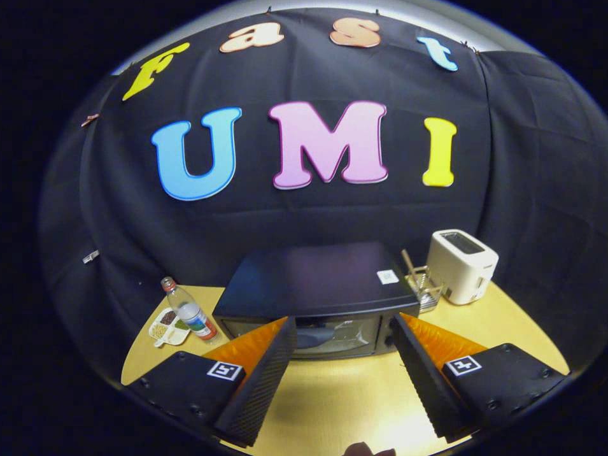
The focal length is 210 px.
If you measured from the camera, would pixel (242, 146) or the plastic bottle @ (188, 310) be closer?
The plastic bottle @ (188, 310)

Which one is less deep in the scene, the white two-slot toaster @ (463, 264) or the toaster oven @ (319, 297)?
The toaster oven

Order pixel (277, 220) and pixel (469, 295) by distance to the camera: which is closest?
Pixel (469, 295)

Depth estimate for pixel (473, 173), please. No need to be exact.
62 cm

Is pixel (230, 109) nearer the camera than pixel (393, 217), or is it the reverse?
Pixel (230, 109)

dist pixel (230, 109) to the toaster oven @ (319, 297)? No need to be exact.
64 cm

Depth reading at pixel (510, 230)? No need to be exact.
59 cm

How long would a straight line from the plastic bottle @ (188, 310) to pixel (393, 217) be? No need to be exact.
68 cm

